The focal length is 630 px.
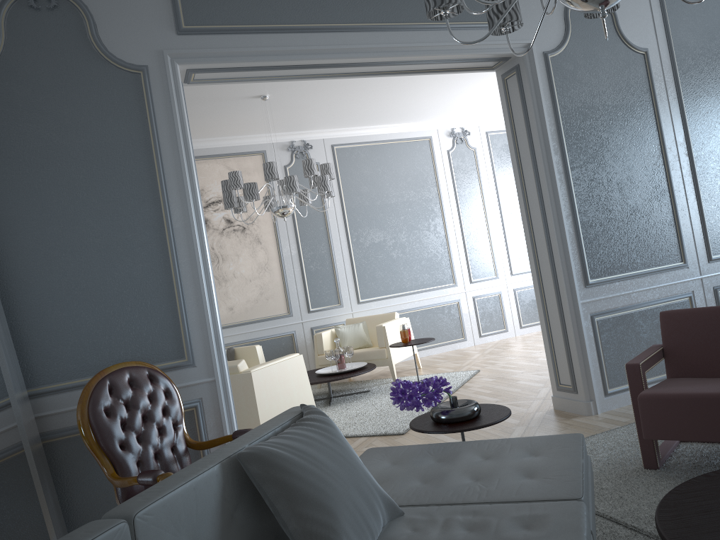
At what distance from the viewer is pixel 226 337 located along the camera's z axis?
259 inches

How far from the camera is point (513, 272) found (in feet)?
25.7

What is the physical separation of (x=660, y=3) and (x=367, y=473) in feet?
12.8

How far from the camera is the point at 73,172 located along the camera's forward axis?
2.83 metres

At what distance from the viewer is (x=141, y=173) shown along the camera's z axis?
293cm

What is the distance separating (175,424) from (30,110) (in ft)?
5.04

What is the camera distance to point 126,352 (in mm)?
2851

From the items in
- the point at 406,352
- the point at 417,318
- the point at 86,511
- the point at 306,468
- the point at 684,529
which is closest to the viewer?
the point at 306,468

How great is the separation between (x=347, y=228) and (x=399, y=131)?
1.35 metres

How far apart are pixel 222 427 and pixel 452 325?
15.9ft

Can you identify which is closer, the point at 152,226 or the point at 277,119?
the point at 152,226

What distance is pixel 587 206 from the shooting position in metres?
3.79

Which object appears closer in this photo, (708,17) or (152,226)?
(152,226)

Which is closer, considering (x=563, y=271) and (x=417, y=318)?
(x=563, y=271)

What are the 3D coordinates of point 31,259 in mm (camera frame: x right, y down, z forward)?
(-1437, -47, 2746)

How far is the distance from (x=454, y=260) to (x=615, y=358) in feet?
12.7

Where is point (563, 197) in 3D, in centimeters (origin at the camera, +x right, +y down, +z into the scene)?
(121, -43, 373)

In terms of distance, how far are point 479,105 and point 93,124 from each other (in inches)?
201

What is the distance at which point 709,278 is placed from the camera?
4080mm

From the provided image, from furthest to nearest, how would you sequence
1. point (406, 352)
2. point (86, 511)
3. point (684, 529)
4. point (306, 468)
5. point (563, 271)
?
point (406, 352)
point (563, 271)
point (86, 511)
point (684, 529)
point (306, 468)

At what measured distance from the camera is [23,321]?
2718 mm

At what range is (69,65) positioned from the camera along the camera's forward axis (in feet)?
9.36

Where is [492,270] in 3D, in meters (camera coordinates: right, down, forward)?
(1.63, 0.00, 7.74)
